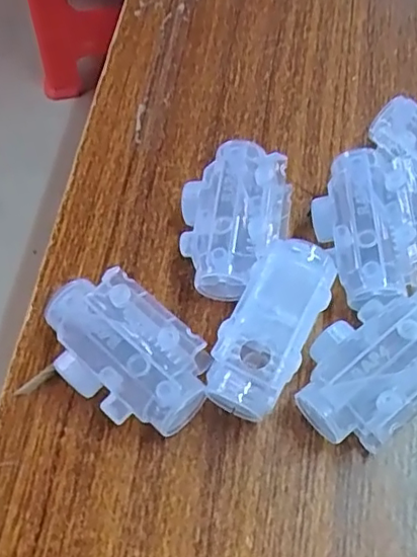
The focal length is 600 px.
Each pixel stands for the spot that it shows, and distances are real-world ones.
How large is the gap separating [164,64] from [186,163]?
6.2 cm

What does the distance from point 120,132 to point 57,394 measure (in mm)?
134

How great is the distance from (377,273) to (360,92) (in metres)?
0.12

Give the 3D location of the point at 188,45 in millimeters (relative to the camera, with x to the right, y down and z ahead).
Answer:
(-10, -125, 325)

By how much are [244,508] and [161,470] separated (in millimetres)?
35

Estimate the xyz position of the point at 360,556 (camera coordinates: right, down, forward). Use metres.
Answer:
(0.056, 0.103, 0.217)

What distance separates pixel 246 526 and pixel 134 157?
0.18m

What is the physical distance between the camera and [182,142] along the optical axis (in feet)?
0.97

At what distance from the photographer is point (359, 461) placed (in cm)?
23.2

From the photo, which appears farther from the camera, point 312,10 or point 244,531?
point 312,10

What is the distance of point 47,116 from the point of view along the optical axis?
1128 millimetres

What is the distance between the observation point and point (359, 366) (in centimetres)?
21.8

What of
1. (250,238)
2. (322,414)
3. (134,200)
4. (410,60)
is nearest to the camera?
(322,414)

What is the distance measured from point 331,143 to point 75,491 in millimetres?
198

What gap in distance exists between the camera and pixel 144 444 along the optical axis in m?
0.24

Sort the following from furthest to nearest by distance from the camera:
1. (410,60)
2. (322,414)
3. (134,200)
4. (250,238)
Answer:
(410,60) → (134,200) → (250,238) → (322,414)

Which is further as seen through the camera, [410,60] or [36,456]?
[410,60]

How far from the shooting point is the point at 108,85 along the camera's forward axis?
313 mm

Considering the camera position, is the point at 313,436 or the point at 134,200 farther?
the point at 134,200

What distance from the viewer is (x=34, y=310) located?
26.4cm

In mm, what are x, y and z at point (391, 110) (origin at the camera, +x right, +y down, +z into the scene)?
(84, -77, 273)

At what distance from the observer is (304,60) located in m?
0.32

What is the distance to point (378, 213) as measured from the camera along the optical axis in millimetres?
245
